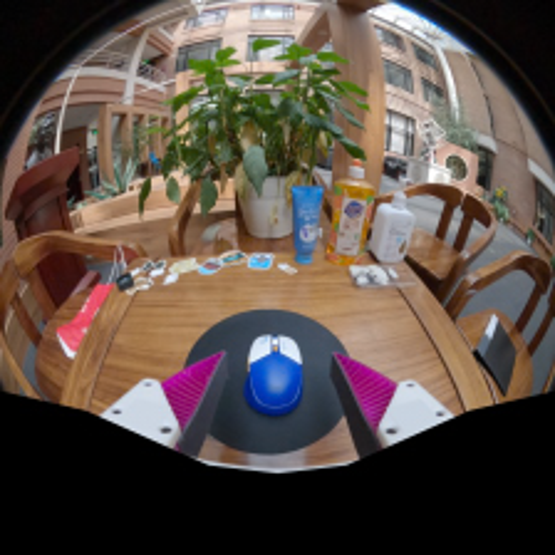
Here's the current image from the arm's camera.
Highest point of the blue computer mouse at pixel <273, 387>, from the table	0.042 m
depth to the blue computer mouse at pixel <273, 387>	0.195 m
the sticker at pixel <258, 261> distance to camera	0.457 m
